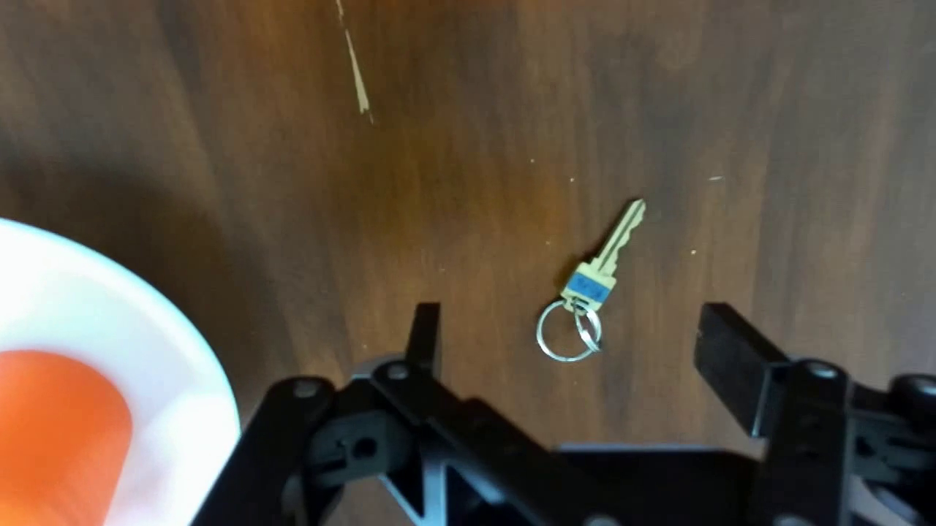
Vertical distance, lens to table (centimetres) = 18.1
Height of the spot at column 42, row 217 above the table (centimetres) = 0.0
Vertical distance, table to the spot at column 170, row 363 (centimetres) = 1.7
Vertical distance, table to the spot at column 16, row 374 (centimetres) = 2.0
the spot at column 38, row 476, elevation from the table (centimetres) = 5.6
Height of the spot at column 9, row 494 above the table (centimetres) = 6.5
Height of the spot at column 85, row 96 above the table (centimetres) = 0.0
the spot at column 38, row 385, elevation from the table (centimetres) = 2.3
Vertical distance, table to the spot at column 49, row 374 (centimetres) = 1.7
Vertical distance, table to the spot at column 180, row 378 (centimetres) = 1.9
